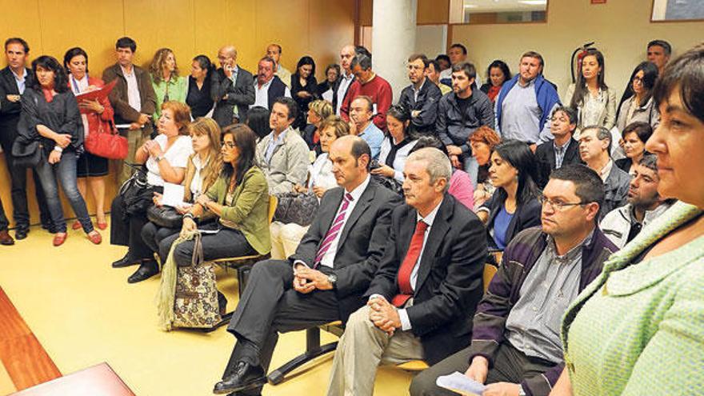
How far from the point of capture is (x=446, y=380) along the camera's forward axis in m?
1.86

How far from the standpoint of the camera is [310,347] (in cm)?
338

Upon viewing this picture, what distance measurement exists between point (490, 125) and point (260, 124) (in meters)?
2.11

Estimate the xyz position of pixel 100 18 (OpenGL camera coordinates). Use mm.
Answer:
(-2734, 1948, -6164)

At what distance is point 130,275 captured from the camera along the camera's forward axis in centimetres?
464

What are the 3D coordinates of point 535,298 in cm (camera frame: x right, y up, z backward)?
(73, -40, -225)

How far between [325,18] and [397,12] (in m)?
2.37

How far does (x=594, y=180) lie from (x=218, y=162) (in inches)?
106

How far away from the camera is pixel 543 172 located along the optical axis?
435cm

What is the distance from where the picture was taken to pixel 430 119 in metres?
5.26

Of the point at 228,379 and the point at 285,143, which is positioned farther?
the point at 285,143

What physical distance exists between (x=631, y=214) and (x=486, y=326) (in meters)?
1.24

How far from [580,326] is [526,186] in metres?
2.50

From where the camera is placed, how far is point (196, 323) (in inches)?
145

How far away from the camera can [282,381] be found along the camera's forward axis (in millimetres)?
3158

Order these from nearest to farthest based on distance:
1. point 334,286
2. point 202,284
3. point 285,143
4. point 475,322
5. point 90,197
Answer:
point 475,322
point 334,286
point 202,284
point 285,143
point 90,197

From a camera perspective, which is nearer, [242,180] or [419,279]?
[419,279]

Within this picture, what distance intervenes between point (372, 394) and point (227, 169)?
2112 millimetres

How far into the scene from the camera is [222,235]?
12.7 ft

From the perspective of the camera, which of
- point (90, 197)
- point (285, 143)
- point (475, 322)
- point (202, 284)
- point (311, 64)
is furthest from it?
point (311, 64)

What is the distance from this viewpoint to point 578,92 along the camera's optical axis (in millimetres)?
5094

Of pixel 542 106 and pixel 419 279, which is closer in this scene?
pixel 419 279

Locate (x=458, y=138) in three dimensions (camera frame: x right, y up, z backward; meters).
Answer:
(0.94, 0.53, -5.04)
